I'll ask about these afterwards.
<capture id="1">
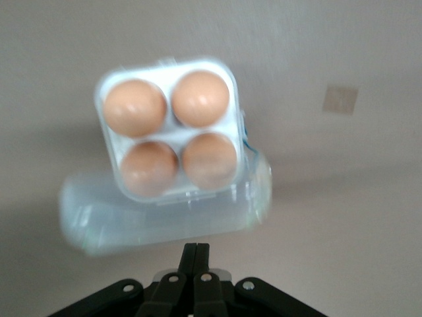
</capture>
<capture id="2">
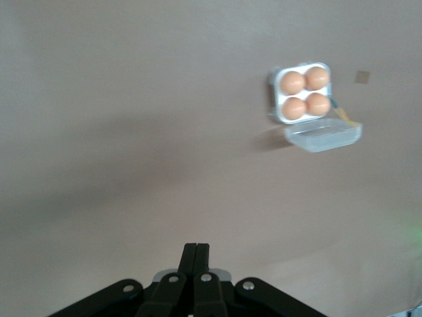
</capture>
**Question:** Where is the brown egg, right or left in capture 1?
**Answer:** left

